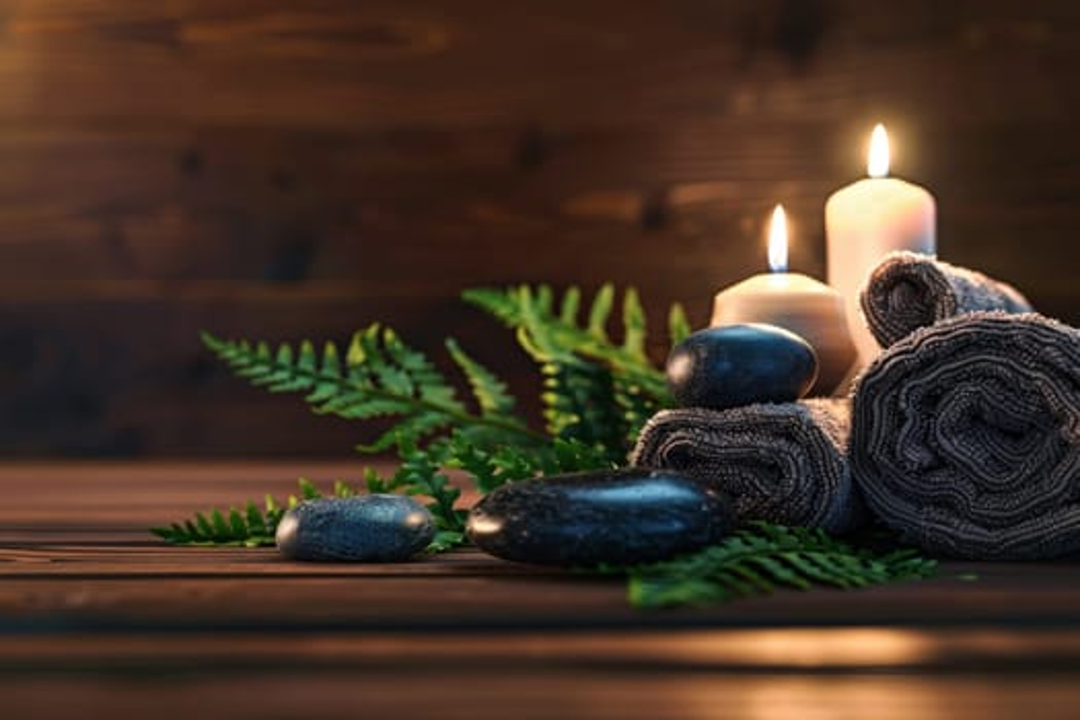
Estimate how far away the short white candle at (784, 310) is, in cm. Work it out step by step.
Opposite edges: (720, 290), (847, 379)
Actual size ≈ 10.8 cm
Size in pixels = sqrt((847 - 720)^2 + (379 - 290)^2) = 155 px
Focal length ≈ 1200 px
Depth = focal length * actual size / size in pixels = 1200 * 10.8 / 155 = 83.6 cm
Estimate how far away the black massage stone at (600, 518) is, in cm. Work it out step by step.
Opposite edges: (466, 525), (731, 512)
Actual size ≈ 13.0 cm
Size in pixels = sqrt((731 - 466)^2 + (525 - 512)^2) = 265 px
Depth = focal length * actual size / size in pixels = 1200 * 13.0 / 265 = 58.9 cm
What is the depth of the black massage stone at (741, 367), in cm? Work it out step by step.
Opposite edges: (666, 372), (816, 356)
Actual size ≈ 8.8 cm
Size in pixels = sqrt((816 - 666)^2 + (372 - 356)^2) = 151 px
Depth = focal length * actual size / size in pixels = 1200 * 8.8 / 151 = 69.9 cm
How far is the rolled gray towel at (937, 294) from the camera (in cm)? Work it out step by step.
Opposite edges: (870, 333), (1022, 295)
Actual size ≈ 9.7 cm
Size in pixels = sqrt((1022 - 870)^2 + (333 - 295)^2) = 157 px
Depth = focal length * actual size / size in pixels = 1200 * 9.7 / 157 = 74.1 cm
